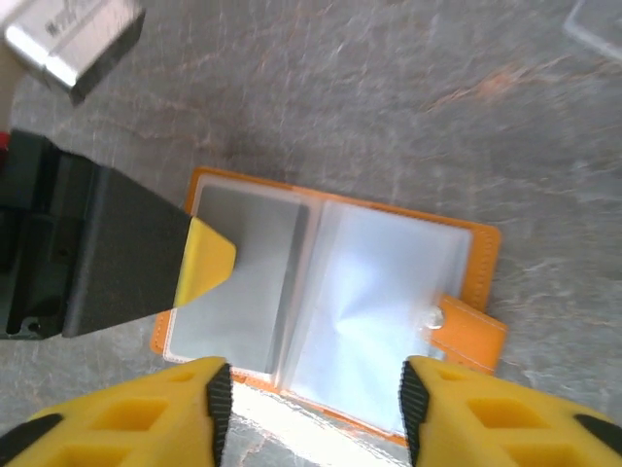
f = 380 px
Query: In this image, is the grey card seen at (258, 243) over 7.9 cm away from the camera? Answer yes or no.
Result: Yes
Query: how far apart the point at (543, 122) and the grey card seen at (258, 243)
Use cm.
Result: Straight line: 14.4 cm.
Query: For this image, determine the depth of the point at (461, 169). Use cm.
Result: 17.6 cm, roughly.
